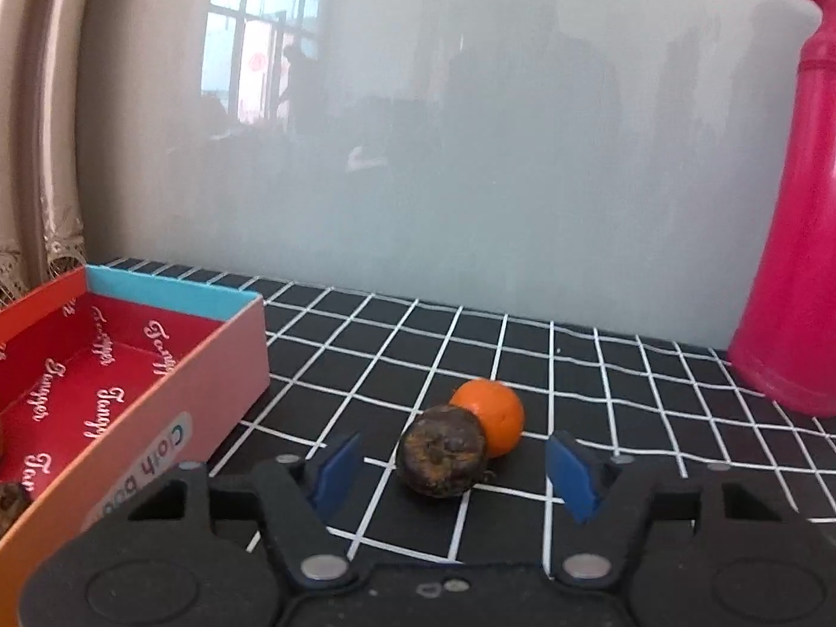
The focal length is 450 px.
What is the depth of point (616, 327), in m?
0.399
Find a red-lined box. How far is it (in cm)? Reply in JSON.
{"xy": [127, 380], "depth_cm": 21.9}
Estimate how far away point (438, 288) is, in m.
0.411
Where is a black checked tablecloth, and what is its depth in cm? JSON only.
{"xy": [647, 405], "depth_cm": 27.4}
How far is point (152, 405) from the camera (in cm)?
13.7
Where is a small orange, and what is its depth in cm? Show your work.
Position in the image: (490, 415)
Edge pixels: (470, 380), (516, 445)
Size in pixels = √((516 - 470)² + (445 - 380)²) = 80 px
Physical size ≈ 3.9 cm
Distance from the camera = focal length × physical size / size in pixels = 450 × 3.9 / 80 = 21.9 cm
